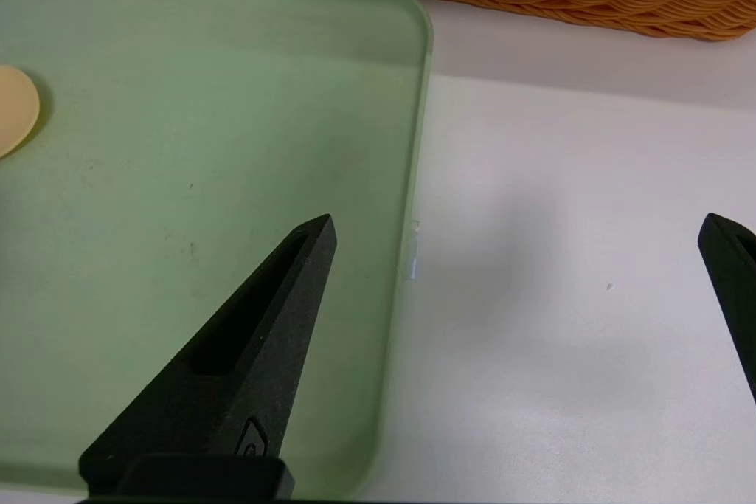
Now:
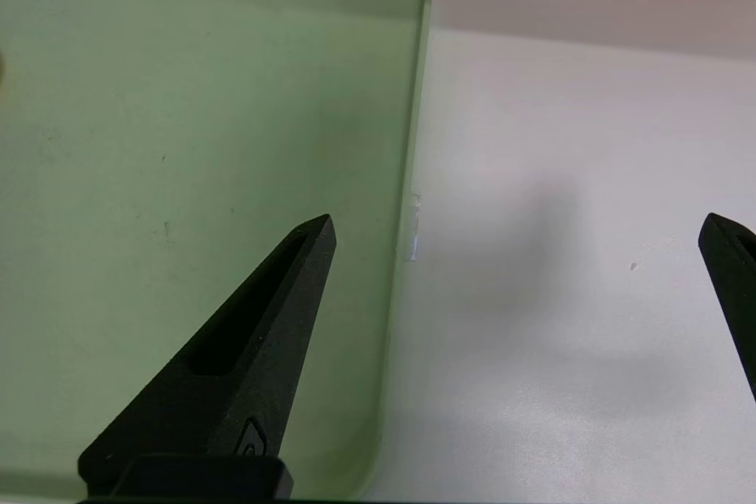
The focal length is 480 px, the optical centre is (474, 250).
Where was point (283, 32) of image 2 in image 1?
[300, 75]
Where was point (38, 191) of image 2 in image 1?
[77, 213]
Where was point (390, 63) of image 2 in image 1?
[394, 103]
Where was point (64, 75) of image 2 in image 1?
[104, 111]
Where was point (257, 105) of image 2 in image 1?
[275, 140]
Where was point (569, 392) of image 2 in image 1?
[551, 399]
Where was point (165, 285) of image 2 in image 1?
[187, 299]
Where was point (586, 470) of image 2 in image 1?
[567, 471]
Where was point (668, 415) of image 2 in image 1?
[641, 421]
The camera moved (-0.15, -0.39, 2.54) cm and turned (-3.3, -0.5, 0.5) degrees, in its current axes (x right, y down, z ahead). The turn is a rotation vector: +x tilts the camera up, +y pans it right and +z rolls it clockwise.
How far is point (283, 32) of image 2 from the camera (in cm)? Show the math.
In image 1: (300, 75)
Lens distortion: small
Without the rotation = (300, 75) rotated by (3.3, 0.5, -0.5) degrees = (299, 45)
Shift in x = 299 - 283 = 16 px
Pixels from centre = 299 - 474 = -175 px
Depth = (focal length × move right - pixels from centre × move ahead) / shift = (480 × (-0.15) - (-175) × 2.54) / 16 = (-72 - (-444.5)) / 16 = 372.5 / 16 = 23.3 cm
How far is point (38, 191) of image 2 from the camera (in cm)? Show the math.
In image 1: (77, 213)
Lens distortion: small
Without the rotation = (77, 213) rotated by (3.3, 0.5, -0.5) degrees = (81, 189)
Shift in x = 81 - 38 = 43 px
Pixels from centre = 81 - 474 = -393 px
Depth = (focal length × move right - pixels from centre × move ahead) / shift = (480 × (-0.15) - (-393) × 2.54) / 43 = (-72 - (-998.22)) / 43 = 926.22 / 43 = 21.5 cm
